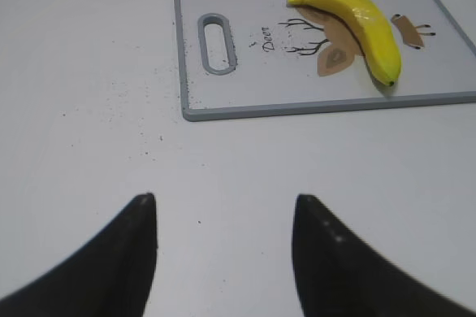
measured fingertip distance to the banana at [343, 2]: 43.3 cm
